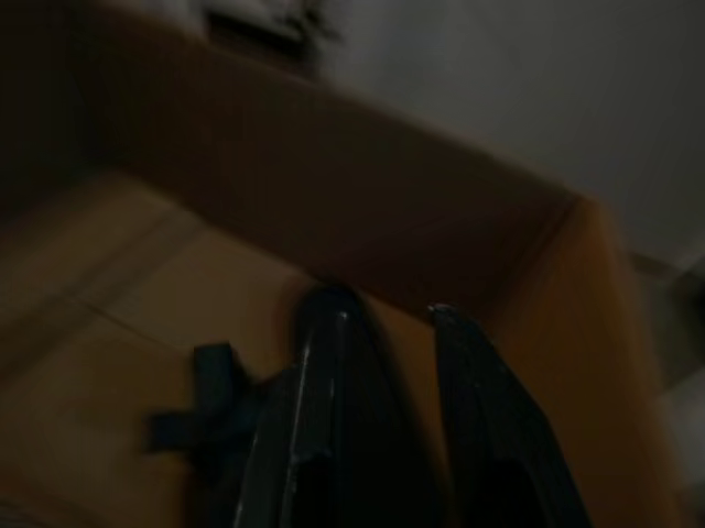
[request] I'm trying to figure out if the spot at <95, 322> or the spot at <289, 275> is closer to the camera. Which? Answer in a sentence.
[reply] The spot at <95, 322> is the nearer one.
[request] I'm trying to figure out if the spot at <523, 414> or the spot at <396, 117> is closer to the camera. Which? Answer in a sentence.
[reply] The spot at <523, 414> is the nearer one.
[request] Tell me the distance between the camera and the spot at <106, 312>. In millimeters, please. Tell me briefly.
[reply] Roughly 298 millimetres.
[request] Depth reading at the spot at <130, 329>? In millimeters, please. Answer in a sentence.
[reply] The camera is 295 millimetres from the spot at <130, 329>.
[request] Tell me the distance between the camera and the spot at <68, 275>. In millimeters, please. Tell me briefly.
[reply] Looks like 311 millimetres.
